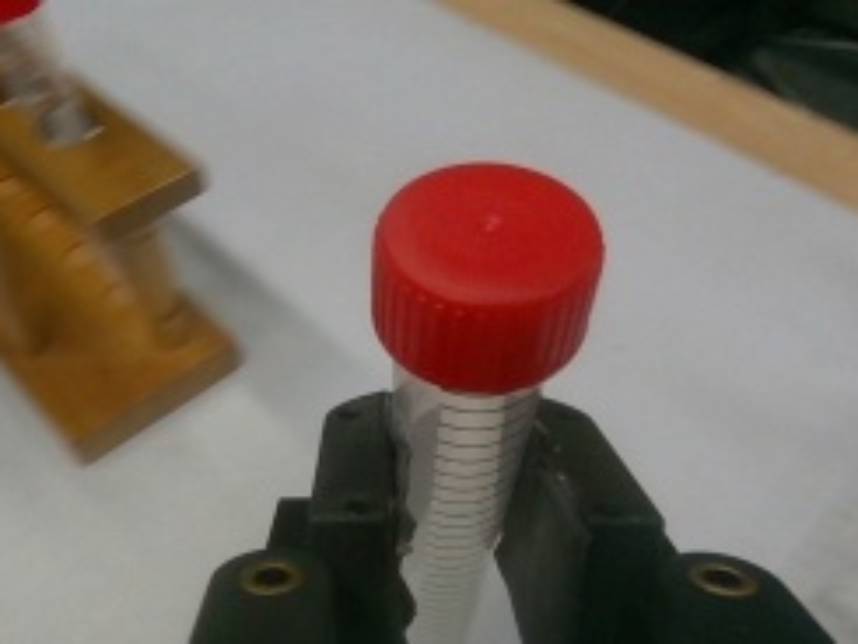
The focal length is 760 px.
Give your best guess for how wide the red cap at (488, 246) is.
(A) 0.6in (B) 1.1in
A

